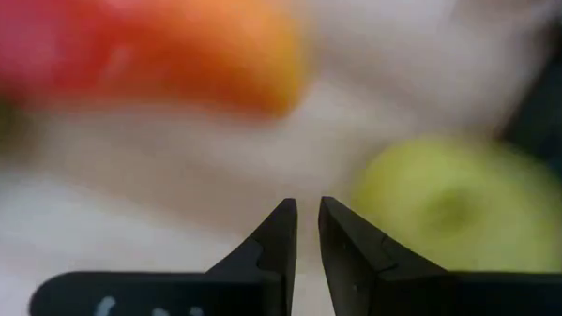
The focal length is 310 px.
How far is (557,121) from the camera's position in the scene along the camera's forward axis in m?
0.14

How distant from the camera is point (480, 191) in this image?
0.13 meters

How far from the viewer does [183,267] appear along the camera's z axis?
0.15 metres

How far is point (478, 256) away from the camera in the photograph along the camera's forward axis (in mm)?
128

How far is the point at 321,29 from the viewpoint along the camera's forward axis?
0.451ft

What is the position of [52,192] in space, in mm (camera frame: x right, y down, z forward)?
(-104, 16, 135)

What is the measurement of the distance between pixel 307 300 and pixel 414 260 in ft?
0.40

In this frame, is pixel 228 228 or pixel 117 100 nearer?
pixel 117 100

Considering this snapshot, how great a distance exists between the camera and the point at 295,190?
0.504 ft

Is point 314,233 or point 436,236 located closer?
point 436,236

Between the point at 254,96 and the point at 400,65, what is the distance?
71mm

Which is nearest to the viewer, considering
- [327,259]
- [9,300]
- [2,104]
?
[327,259]

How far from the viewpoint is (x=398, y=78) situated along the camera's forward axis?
14.8 centimetres

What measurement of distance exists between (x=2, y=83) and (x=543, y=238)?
231mm

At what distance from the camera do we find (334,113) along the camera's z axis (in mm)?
148

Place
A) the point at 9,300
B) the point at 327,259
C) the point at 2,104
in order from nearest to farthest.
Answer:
1. the point at 327,259
2. the point at 2,104
3. the point at 9,300

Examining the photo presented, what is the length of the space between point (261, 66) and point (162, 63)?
4.2cm

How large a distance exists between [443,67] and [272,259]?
136 millimetres

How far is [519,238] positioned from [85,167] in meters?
0.19

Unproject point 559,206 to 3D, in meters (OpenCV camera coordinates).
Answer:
(0.123, 0.021, 0.135)

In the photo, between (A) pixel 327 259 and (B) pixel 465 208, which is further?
(B) pixel 465 208

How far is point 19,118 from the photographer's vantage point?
4.97 inches

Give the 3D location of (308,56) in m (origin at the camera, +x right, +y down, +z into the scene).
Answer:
(0.012, -0.046, 0.139)
